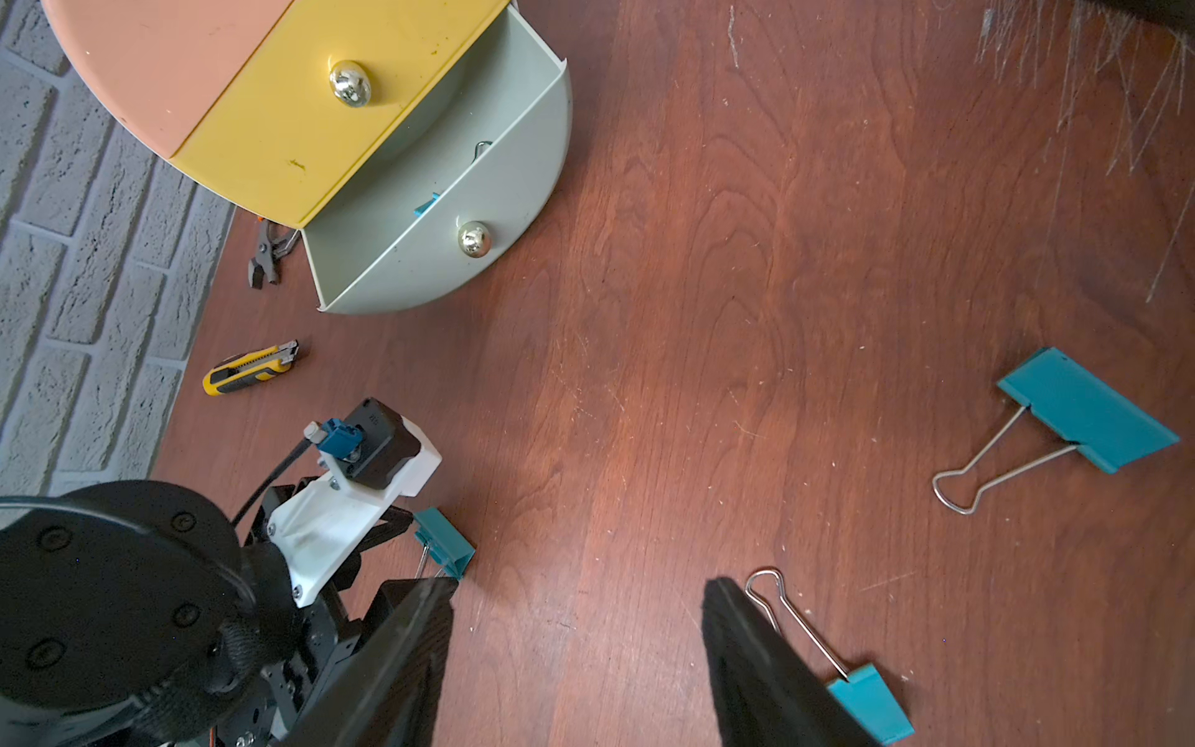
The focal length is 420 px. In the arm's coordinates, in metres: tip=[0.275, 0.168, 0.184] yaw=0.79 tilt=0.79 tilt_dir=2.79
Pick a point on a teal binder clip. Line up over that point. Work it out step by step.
Teal binder clip: at (1055, 385)
Spot straight below the gripper: (696, 527)
Error right in the image ≈ 0.169 m
Error up in the image ≈ 0.067 m
Image right, in the arm's axes = (cos(yaw), sin(yaw)) = (cos(0.79), sin(0.79)) = (0.704, 0.710)
Image up, in the arm's axes = (-sin(yaw), cos(yaw)) = (-0.710, 0.704)
Move = error right × image right + error up × image up = 0.169 × (0.704, 0.710) + 0.067 × (-0.710, 0.704) = (0.071, 0.167) m
New position = tip + move = (0.275, 0.168) + (0.071, 0.167) = (0.346, 0.335) m
Length of the move = √(0.071² + 0.167²) = 0.181 m
Lined up already (within 0.02 m)? 0.181 ≥ 0.02, so no
